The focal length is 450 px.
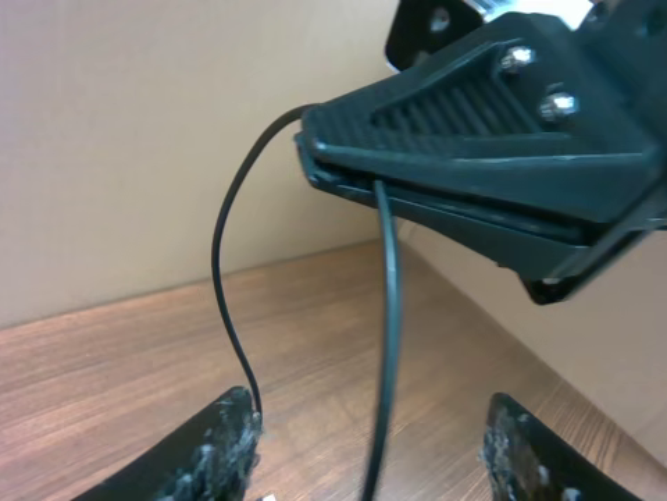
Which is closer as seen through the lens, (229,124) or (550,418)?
(229,124)

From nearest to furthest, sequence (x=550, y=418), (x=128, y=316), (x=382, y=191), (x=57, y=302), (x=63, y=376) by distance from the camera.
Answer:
(x=382, y=191) → (x=63, y=376) → (x=57, y=302) → (x=128, y=316) → (x=550, y=418)

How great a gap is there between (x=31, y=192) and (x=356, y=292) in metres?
0.55

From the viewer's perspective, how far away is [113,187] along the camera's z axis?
0.57 metres

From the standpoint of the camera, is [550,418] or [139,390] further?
[550,418]

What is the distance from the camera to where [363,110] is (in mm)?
112

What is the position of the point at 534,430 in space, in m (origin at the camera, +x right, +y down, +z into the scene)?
(0.033, 0.030, 0.071)

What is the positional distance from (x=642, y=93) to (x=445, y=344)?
2.612 feet

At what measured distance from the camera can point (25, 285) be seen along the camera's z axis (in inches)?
22.76

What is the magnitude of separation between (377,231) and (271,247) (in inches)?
12.35

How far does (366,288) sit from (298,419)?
348 mm

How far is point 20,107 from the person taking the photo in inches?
17.91

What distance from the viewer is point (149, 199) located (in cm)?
61.2

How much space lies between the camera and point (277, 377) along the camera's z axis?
2.182 ft

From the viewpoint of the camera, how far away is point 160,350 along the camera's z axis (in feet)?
2.10

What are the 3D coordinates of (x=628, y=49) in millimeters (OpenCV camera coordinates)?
(76, -52, 108)

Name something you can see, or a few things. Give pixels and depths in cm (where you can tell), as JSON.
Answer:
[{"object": "hanging cable", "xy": [391, 320]}, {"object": "light cardboard wall", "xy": [97, 139], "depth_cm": 51.9}]

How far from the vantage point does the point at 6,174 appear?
0.48 m
